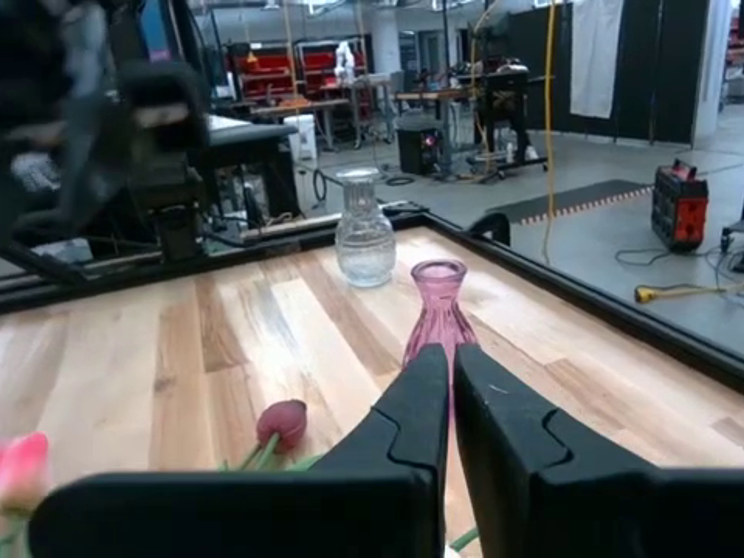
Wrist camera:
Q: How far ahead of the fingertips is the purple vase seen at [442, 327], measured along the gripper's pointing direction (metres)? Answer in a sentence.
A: The remaining forward travel before the fingers are even with the purple vase seen at [442, 327] is 0.216 metres.
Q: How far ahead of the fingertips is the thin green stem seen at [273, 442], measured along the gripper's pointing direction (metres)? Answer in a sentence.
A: The remaining forward travel before the fingers are even with the thin green stem seen at [273, 442] is 0.187 metres.
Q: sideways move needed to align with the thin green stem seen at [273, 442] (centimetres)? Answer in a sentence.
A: The TCP must translate sideways to align with the thin green stem seen at [273, 442], by 9.9 centimetres left.
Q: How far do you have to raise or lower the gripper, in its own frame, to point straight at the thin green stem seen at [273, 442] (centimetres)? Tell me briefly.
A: Shift 16.8 centimetres down.
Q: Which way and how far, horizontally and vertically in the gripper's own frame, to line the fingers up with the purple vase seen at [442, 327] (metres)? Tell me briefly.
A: Shift 0.016 metres right and 0.095 metres down.
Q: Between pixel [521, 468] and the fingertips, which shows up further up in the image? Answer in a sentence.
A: In the image, the fingertips appear further up.
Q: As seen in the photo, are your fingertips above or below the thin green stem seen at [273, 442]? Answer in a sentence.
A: The fingertips appear above the thin green stem seen at [273, 442] in the photo.
